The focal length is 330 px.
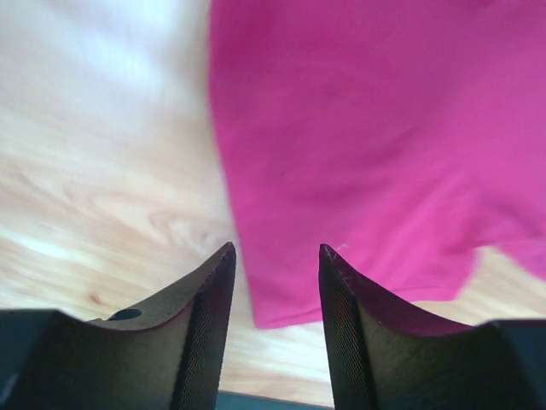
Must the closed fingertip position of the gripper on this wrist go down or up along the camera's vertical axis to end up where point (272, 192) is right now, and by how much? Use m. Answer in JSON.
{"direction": "up", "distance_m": 0.028}

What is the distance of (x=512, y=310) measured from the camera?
0.302 metres

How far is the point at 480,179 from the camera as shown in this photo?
19.8 centimetres

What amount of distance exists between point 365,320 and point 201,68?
0.117m

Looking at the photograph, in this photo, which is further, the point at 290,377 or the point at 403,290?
the point at 290,377

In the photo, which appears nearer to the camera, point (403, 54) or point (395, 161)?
point (403, 54)

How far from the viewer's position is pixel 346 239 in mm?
212

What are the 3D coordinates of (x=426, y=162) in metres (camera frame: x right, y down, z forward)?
(0.082, -0.025, 0.184)

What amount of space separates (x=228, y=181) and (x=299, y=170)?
38 millimetres

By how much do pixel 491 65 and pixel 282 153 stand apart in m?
0.106

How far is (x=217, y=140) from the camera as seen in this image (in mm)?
158

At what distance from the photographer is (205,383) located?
0.088 meters

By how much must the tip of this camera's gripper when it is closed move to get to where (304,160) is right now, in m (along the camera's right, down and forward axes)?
(0.014, -0.044, 0.021)

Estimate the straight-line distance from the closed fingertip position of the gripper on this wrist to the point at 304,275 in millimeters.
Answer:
86

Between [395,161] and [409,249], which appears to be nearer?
[395,161]

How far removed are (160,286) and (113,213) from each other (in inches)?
2.47

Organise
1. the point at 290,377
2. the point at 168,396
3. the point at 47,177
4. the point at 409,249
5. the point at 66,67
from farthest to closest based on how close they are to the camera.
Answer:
the point at 290,377 > the point at 409,249 > the point at 47,177 > the point at 66,67 > the point at 168,396

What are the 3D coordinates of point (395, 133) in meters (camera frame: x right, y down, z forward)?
(0.058, -0.037, 0.166)

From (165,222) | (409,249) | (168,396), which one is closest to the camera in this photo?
(168,396)

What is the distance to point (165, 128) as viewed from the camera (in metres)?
0.152

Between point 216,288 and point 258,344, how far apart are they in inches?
7.69

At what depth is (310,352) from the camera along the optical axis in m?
0.295

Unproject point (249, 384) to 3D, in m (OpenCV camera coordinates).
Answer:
(-0.028, 0.170, 0.317)

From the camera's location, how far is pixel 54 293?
20.5cm

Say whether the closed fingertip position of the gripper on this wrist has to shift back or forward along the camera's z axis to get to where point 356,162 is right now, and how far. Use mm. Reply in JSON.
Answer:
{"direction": "forward", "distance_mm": 26}

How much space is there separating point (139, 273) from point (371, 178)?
0.151m

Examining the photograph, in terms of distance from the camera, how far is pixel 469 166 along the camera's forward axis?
19.1 cm
